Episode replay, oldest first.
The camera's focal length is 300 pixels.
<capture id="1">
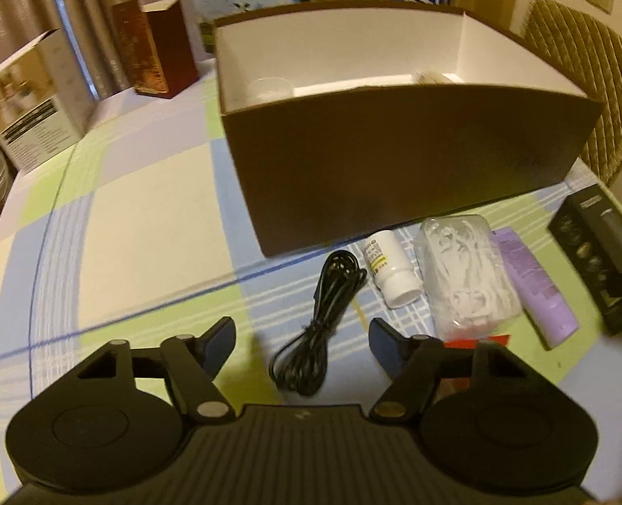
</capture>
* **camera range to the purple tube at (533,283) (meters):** 0.174
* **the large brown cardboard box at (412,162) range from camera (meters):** 0.173
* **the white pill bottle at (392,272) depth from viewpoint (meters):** 0.186
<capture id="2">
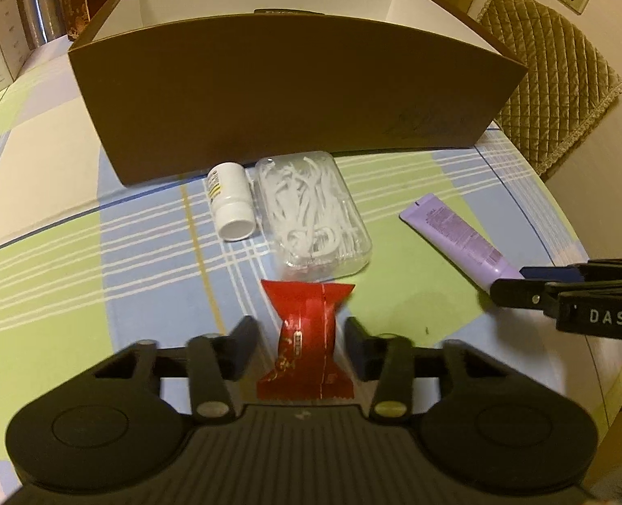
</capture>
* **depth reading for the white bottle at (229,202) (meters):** 0.179
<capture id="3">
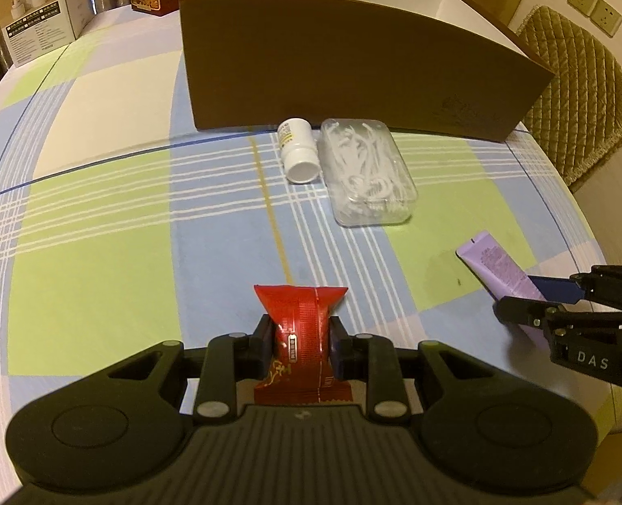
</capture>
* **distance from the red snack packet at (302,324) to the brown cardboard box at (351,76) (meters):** 0.182
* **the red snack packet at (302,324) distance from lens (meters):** 0.141
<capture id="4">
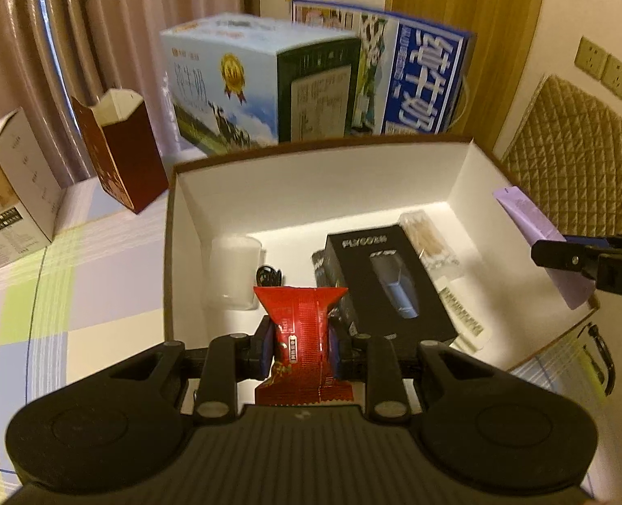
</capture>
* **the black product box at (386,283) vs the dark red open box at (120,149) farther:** dark red open box
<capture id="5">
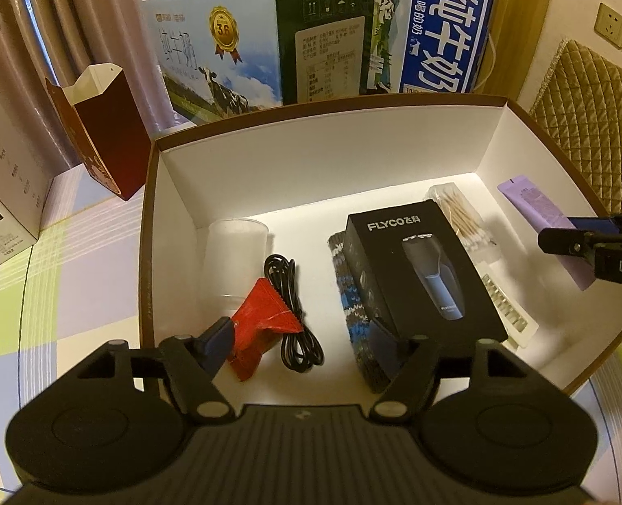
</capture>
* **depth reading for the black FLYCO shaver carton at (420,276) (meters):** 0.194
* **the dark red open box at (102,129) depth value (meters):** 0.238
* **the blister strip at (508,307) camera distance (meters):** 0.220
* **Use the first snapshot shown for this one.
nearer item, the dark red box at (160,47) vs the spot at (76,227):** spot at (76,227)
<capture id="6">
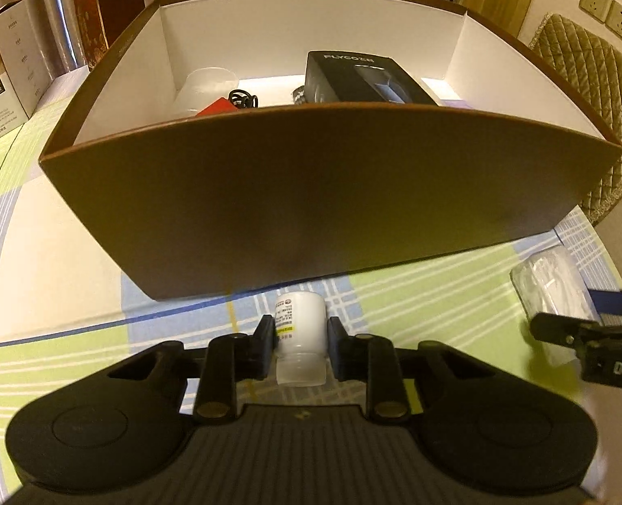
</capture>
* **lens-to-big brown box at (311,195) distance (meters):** 0.112
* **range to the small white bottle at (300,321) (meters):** 0.142
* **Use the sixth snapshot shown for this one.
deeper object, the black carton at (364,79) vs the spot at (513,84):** spot at (513,84)
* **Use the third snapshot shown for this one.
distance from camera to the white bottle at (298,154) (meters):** 0.205
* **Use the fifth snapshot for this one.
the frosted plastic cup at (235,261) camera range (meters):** 0.268
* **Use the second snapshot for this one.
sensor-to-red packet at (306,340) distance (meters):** 0.139
